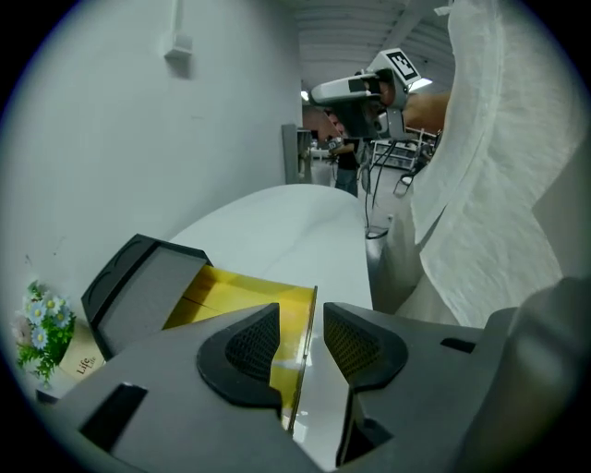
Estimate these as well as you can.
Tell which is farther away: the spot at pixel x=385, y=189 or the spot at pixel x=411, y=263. the spot at pixel x=385, y=189
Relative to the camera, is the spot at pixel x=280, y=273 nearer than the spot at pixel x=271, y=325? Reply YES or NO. NO
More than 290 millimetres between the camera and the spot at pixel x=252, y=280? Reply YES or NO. NO
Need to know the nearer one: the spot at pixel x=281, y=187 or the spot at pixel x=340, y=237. the spot at pixel x=340, y=237
